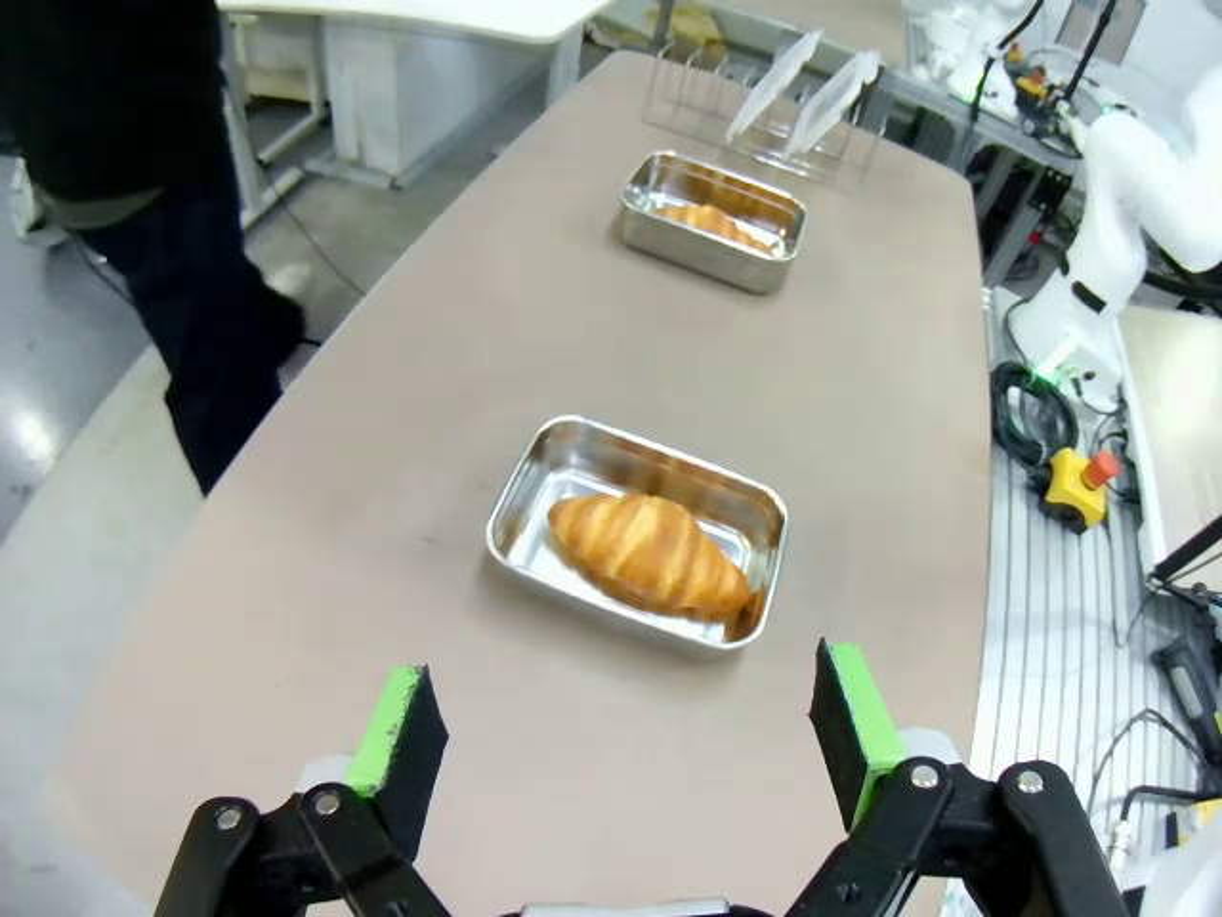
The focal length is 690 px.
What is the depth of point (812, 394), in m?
0.61
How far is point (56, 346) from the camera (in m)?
1.58
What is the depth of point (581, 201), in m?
0.72
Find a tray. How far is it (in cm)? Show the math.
Position in the image: (579, 457)
Edges: (507, 483), (774, 586)
Size in the image = sqrt((774 - 507)**2 + (586 - 483)**2) = 286 px
True size ~ 19.3 cm
Distance = focal length * true size / size in the image = 690 * 19.3 / 286 = 46.6 cm
